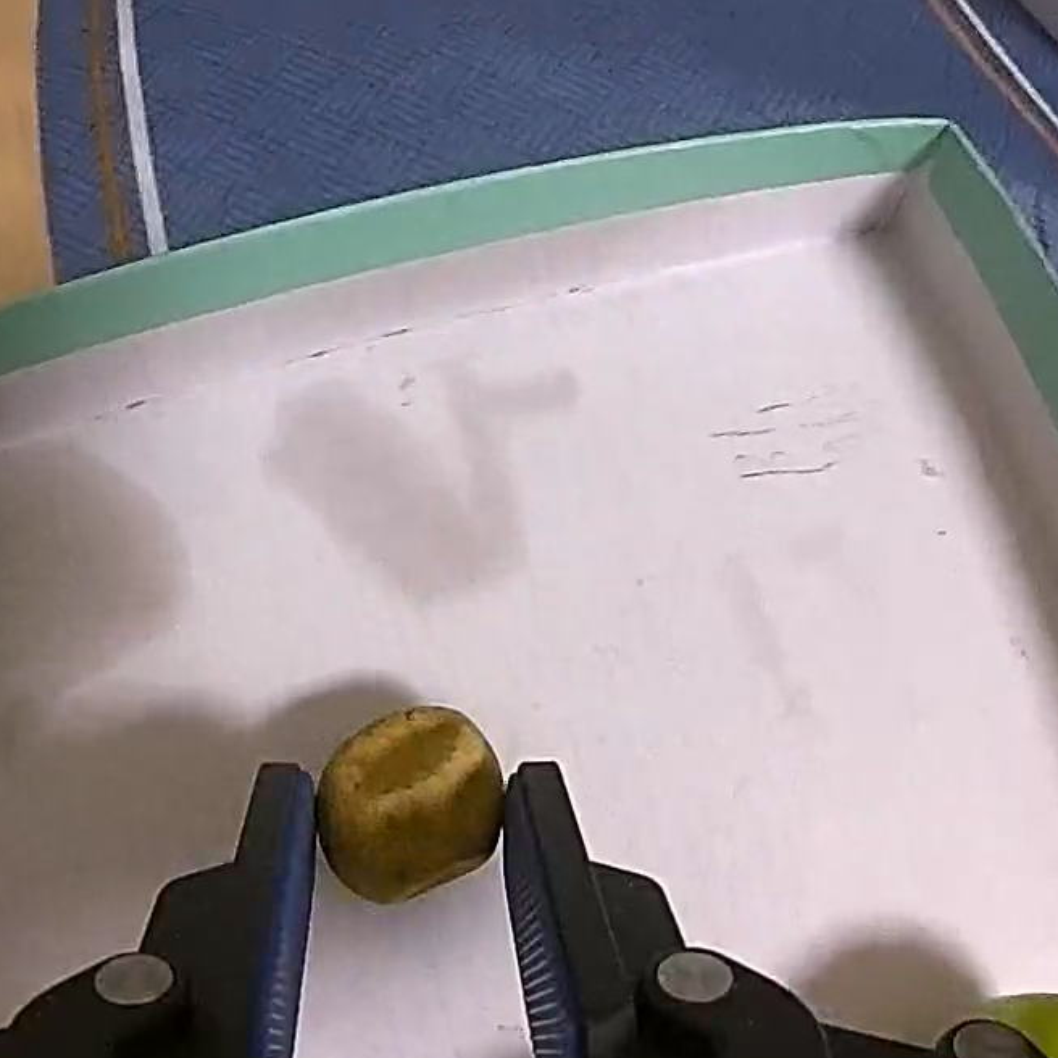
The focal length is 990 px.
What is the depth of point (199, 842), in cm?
13.8
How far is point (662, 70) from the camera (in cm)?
18.0
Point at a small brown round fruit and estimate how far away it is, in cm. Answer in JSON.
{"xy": [405, 816], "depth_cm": 11.5}
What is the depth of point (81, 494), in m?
0.156
